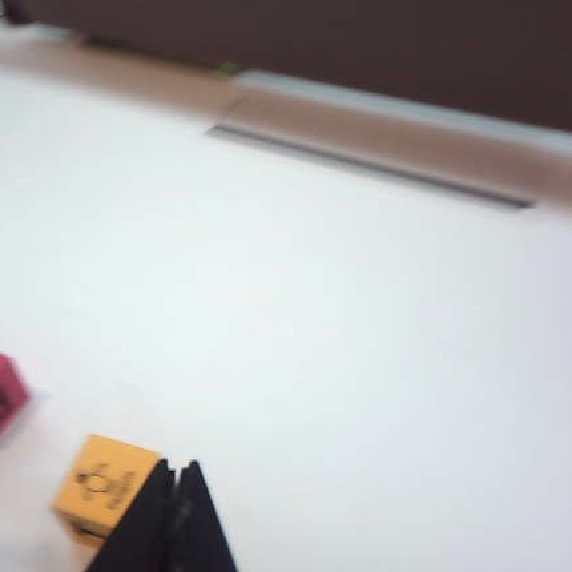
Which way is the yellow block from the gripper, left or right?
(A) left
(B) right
(A)
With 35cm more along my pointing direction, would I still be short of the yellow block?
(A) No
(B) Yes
(A)
